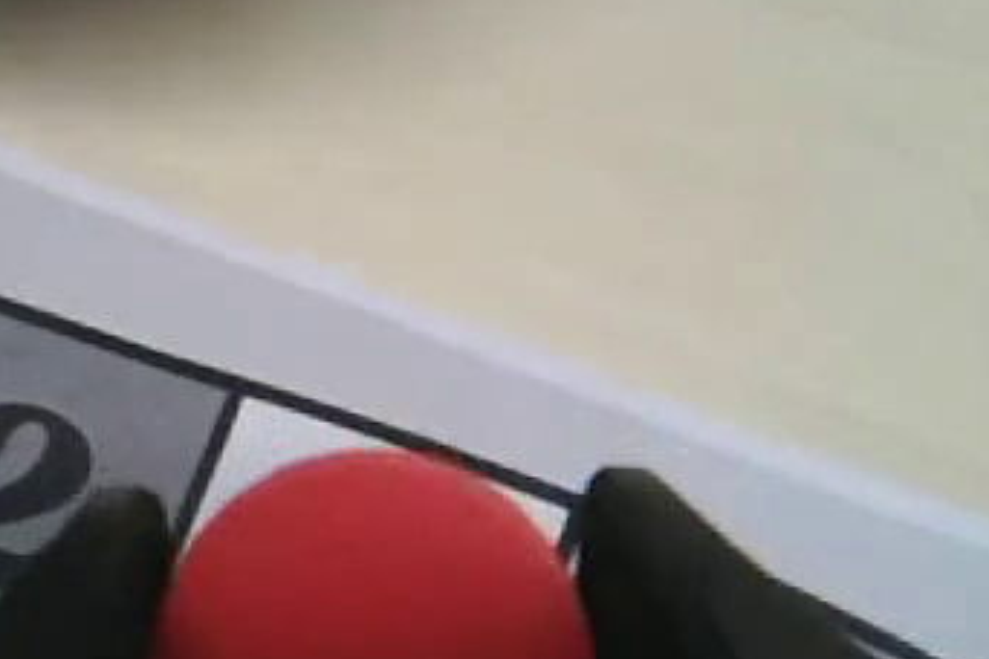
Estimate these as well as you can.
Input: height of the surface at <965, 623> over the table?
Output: approximately 0 mm
